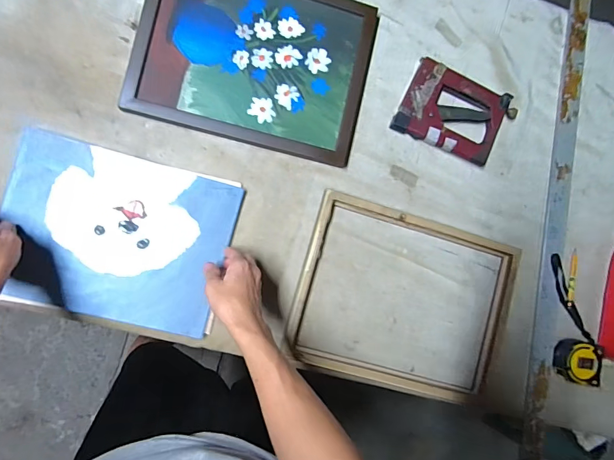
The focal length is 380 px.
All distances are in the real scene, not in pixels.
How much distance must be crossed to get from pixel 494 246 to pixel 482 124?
0.206 m

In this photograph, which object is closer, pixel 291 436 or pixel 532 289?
pixel 291 436

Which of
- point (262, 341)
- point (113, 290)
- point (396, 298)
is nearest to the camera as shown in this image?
point (262, 341)

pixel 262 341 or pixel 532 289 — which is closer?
pixel 262 341

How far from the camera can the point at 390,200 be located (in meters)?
0.614

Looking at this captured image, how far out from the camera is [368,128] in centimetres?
61.8

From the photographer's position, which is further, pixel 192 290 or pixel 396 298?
pixel 396 298

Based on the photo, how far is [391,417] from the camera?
1.230m

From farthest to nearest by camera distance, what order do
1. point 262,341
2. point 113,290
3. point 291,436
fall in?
point 113,290, point 262,341, point 291,436

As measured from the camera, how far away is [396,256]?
61.2cm

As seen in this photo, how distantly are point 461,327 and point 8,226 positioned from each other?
26.27 inches

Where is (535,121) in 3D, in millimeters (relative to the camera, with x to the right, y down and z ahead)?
(397, -188, 660)

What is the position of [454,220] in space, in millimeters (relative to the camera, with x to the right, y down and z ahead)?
(243, -16, 626)

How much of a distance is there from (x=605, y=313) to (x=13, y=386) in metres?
1.570

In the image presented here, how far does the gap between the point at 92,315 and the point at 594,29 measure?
37.30 inches

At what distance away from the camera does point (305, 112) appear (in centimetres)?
58.4

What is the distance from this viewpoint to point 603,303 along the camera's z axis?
2.150ft

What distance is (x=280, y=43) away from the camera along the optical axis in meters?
0.584

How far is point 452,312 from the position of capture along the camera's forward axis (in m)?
0.618

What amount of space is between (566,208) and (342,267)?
40.0 cm

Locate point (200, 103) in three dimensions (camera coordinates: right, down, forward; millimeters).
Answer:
(-158, -188, 564)

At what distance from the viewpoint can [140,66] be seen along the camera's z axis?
0.547 meters

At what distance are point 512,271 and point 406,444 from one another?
0.868 m
